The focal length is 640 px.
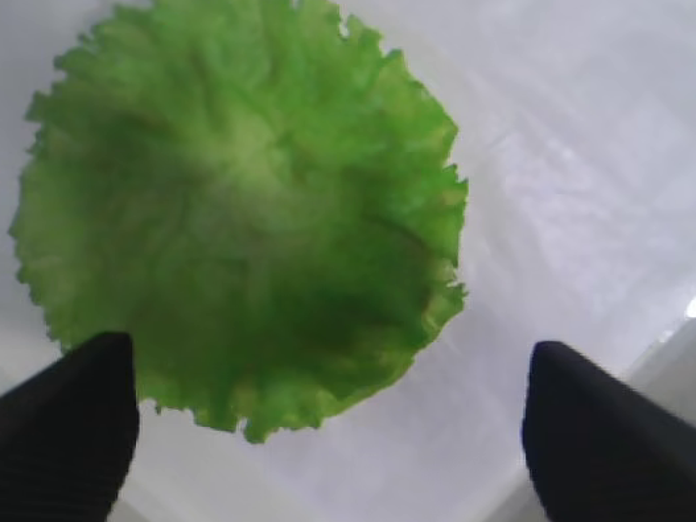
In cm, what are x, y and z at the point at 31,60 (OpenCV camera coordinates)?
(-9.0, -5.7, 18.1)

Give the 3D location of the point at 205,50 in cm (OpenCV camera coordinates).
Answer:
(-3.5, -5.1, 15.6)

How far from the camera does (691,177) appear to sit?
17.1 cm

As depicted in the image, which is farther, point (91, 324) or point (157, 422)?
point (157, 422)

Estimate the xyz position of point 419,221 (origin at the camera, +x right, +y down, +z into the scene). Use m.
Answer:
(0.018, -0.010, 0.162)

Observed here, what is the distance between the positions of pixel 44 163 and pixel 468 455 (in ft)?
0.46

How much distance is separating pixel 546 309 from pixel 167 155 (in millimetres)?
110

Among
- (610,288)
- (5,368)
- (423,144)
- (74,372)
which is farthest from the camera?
(5,368)

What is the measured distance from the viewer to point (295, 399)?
0.564 feet

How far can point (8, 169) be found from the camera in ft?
0.62

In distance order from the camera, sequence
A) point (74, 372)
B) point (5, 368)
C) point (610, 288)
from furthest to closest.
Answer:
point (5, 368) → point (610, 288) → point (74, 372)

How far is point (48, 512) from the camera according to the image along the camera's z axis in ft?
0.29

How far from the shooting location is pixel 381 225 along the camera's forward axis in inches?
6.42

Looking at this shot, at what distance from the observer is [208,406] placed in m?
0.17

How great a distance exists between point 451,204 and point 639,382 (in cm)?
7.6

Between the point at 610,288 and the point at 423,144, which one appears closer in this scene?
the point at 423,144

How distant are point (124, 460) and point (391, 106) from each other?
0.318 ft

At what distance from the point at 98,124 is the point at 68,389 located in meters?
0.09

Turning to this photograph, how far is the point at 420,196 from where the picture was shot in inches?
6.32

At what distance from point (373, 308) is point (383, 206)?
1.04 inches

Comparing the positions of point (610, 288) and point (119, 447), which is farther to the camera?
point (610, 288)

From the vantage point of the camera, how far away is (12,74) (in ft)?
0.60

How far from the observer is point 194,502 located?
201mm
